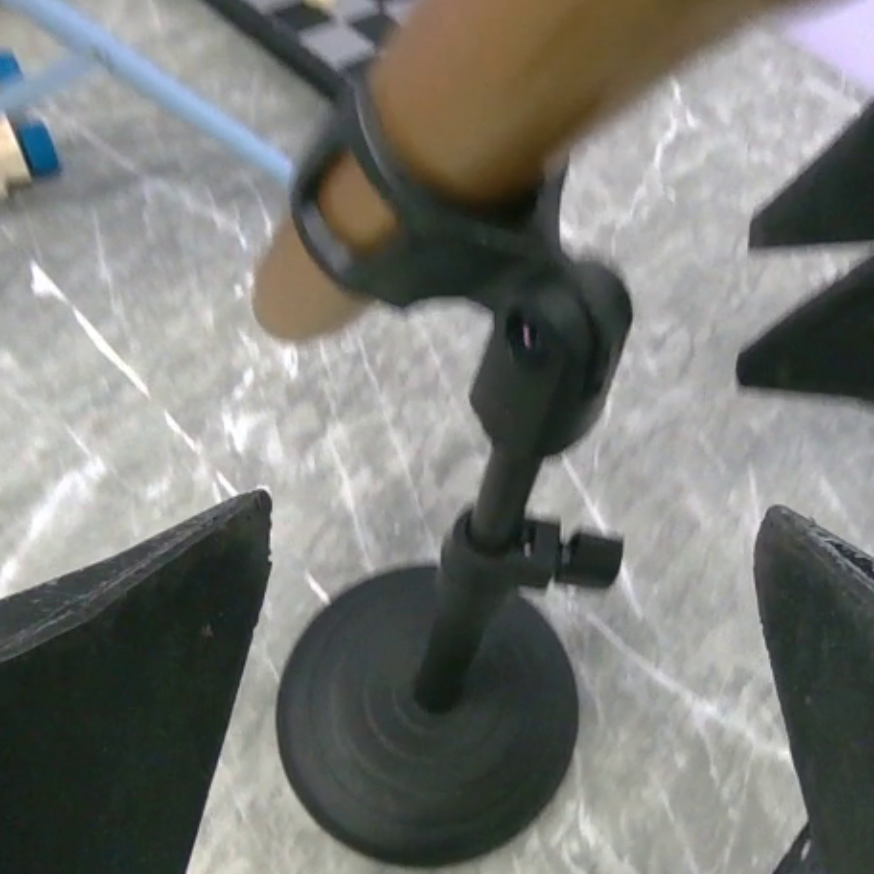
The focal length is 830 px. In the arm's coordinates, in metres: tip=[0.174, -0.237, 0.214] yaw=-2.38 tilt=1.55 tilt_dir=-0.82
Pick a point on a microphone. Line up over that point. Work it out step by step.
Microphone: at (560, 50)
Going straight down, the gripper lands at: (414, 785)
Offset right in the image ≈ -0.008 m (measured in the arm's xy plane; from this camera angle, the point appears right of the landing spot)
Offset up in the image ≈ 0.027 m
Image right, in the arm's axes = (cos(yaw), sin(yaw)) = (cos(-2.38), sin(-2.38)) = (-0.724, -0.690)
Image up, in the arm's axes = (-sin(yaw), cos(yaw)) = (0.690, -0.724)
Move = offset right · image right + offset up · image up = -0.008 · (-0.724, -0.690) + 0.027 · (0.690, -0.724) = (0.024, -0.014) m
New position = tip + move = (0.174, -0.237) + (0.024, -0.014) = (0.198, -0.251) m
Length of the move = √(0.024² + (-0.014)²) = 0.028 m
Lined up before moving (within 0.02 m)? 0.028 ≥ 0.02, so no
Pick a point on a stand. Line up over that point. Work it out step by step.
Stand: at (426, 731)
Going straight down, the gripper lands at: (414, 785)
Offset right in the image ≈ 0.003 m
Offset up in the image ≈ 0.019 m
Image right, in the arm's axes = (cos(yaw), sin(yaw)) = (cos(-2.38), sin(-2.38)) = (-0.724, -0.690)
Image up, in the arm's axes = (-sin(yaw), cos(yaw)) = (0.690, -0.724)
Move = offset right · image right + offset up · image up = 0.003 · (-0.724, -0.690) + 0.019 · (0.690, -0.724) = (0.011, -0.016) m
New position = tip + move = (0.174, -0.237) + (0.011, -0.016) = (0.185, -0.253) m
Length of the move = √(0.011² + (-0.016)²) = 0.019 m
Lined up before moving (within 0.02 m)? 0.019 < 0.02, so yes
